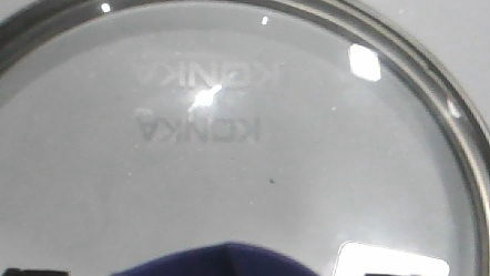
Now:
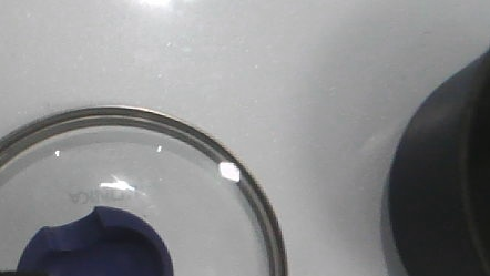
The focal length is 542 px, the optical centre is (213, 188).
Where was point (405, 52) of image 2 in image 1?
out of view
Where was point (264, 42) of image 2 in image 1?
out of view
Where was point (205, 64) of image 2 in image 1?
out of view
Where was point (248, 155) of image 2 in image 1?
[469, 82]
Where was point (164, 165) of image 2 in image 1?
[313, 86]
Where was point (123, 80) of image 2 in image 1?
out of view
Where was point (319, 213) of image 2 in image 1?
out of view
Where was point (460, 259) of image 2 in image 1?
out of view
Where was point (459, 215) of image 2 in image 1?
out of view
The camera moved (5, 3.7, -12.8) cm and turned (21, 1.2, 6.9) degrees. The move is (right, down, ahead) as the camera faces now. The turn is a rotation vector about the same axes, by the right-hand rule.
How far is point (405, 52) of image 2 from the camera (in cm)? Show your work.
Match in image 1: out of view, so can't triangulate
Depth by eye ≈ 30.0 cm
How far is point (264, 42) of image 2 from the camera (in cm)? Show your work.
Match in image 1: out of view, so can't triangulate
Depth by eye ≈ 29.6 cm
